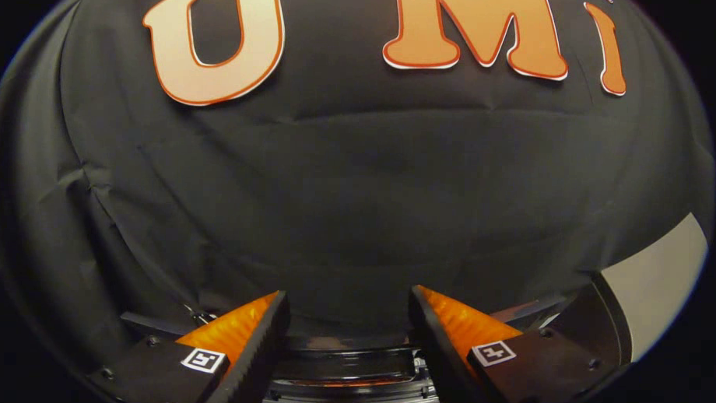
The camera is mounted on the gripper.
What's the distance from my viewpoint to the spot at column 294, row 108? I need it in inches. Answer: Approximately 14.3 inches.
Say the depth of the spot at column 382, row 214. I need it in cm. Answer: 47.7 centimetres or so.
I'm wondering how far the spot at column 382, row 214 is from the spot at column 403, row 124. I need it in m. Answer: That's roughly 0.197 metres.
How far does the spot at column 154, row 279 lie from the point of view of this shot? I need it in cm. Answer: Maybe 49.5 centimetres.
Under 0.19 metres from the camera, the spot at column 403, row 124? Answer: No
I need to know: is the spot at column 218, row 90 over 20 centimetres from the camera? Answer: Yes
